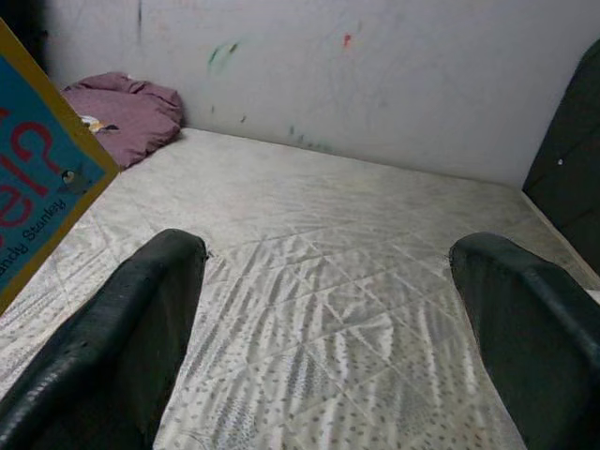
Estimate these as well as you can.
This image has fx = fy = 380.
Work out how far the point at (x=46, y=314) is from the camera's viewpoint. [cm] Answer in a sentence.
The point at (x=46, y=314) has a depth from the camera of 58.8 cm.
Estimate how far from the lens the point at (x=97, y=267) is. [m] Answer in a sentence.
The camera sees the point at (x=97, y=267) at a depth of 0.698 m.
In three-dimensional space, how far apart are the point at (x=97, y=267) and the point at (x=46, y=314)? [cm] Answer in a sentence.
A straight line from the point at (x=97, y=267) to the point at (x=46, y=314) would be 12.6 cm long.
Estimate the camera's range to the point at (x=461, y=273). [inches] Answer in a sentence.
Looking through the camera, the point at (x=461, y=273) is about 3.9 in away.
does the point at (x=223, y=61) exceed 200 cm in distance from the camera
No.
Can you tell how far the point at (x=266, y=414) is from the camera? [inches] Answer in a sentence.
The point at (x=266, y=414) sits 19.3 in from the camera.
